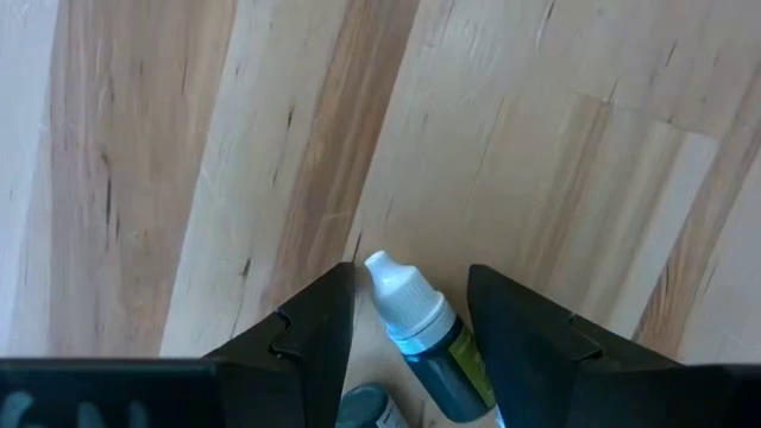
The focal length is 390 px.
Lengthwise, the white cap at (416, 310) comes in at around 0.028 m.
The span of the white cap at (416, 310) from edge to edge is 0.015 m.
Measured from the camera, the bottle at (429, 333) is 0.096 m away.
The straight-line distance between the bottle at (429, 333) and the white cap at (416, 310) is 0.006 m.
